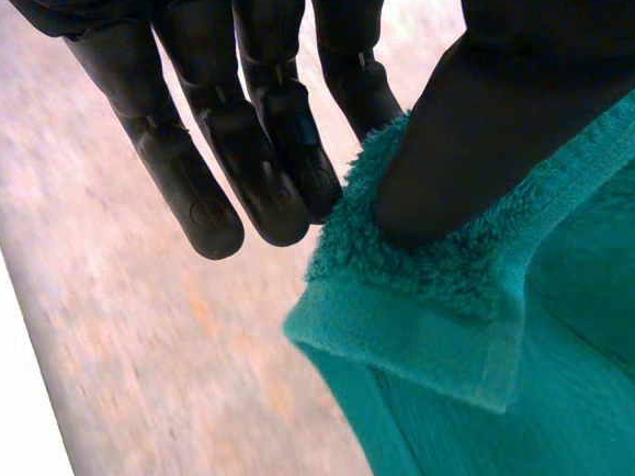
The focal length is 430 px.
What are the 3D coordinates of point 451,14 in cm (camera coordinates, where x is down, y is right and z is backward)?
(-38.2, 22.9, -73.7)

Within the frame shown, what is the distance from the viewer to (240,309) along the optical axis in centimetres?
59.0

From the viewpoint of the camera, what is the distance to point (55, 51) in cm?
75.2

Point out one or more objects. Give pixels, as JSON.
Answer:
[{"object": "towel", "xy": [550, 348]}]

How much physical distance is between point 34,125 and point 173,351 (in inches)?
17.50

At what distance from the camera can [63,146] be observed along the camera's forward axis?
2.271 feet

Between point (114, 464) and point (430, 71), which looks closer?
point (114, 464)

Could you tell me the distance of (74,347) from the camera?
1.926ft

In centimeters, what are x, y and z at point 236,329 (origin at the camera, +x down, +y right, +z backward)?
(12.4, -10.9, -58.1)

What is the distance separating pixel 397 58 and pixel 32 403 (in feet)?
2.381

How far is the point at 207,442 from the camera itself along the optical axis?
1.755 feet

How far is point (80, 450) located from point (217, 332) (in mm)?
221

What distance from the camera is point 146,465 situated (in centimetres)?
53.0

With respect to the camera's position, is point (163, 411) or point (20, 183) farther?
point (20, 183)

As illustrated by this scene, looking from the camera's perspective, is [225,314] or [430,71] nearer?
[225,314]

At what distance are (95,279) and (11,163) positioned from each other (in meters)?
0.249

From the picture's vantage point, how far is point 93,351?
583mm

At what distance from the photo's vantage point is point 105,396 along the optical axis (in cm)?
56.2
